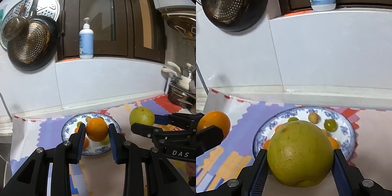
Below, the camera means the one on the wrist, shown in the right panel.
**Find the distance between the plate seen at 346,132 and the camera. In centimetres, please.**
31.5 cm

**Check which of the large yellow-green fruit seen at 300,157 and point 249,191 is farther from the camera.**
The large yellow-green fruit seen at 300,157

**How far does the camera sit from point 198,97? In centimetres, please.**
62.5 cm

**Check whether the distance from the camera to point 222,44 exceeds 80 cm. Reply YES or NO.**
NO

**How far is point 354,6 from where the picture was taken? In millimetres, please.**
324 mm

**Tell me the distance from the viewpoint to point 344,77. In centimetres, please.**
37.1 cm

